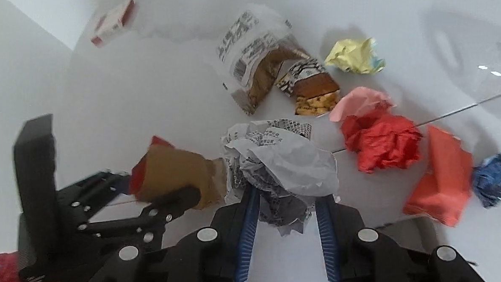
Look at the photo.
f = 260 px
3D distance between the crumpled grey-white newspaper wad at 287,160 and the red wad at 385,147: 9.9 cm.
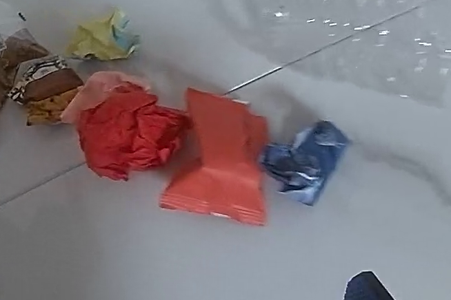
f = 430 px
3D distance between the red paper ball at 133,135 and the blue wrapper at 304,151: 9.2 cm.
